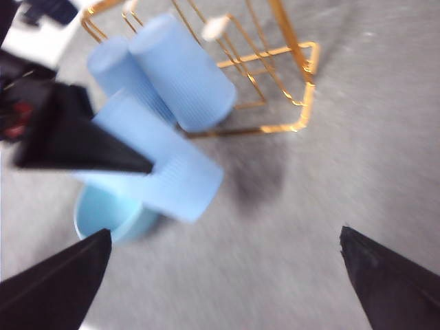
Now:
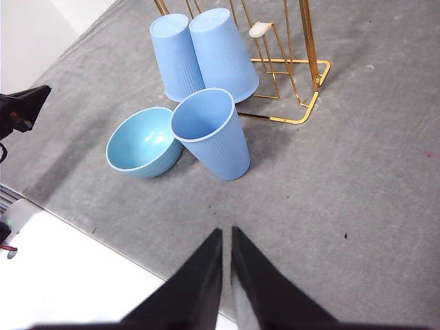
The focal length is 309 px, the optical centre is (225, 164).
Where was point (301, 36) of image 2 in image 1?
[273, 21]
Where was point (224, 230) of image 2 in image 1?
[239, 294]
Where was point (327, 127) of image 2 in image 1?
[335, 125]
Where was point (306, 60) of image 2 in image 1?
[287, 48]
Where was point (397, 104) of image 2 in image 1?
[417, 73]
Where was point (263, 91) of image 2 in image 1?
[245, 98]
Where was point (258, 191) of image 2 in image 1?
[269, 230]
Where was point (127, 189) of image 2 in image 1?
[114, 258]
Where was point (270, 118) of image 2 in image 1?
[262, 130]
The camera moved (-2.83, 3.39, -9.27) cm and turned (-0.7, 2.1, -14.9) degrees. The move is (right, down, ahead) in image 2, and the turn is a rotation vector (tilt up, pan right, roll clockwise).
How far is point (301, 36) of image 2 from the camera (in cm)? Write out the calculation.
Same point in image 1: (273, 21)
Lens distortion: small
Without the rotation = (273, 21) rotated by (0.7, -2.1, 14.9) degrees = (297, 33)
Parallax in x = 297 − 301 = -4 px, too small to triangulate
Depth ≈ 54.8 cm
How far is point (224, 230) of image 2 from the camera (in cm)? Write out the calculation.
Same point in image 1: (239, 294)
Lens distortion: small
Without the rotation = (239, 294) rotated by (0.7, -2.1, 14.9) degrees = (194, 288)
Parallax in y = 288 − 230 = 58 px
Pixels from centre = 288 − 164 = 124 px
Depth = (focal length × move down − pixels from centre × move ahead) ÷ parallax = (309 × 3.39 − 124 × (-9.27)) ÷ 58 = (1047.51 − (-1149.48)) ÷ 58 = 2196.99 ÷ 58 = 37.9 cm
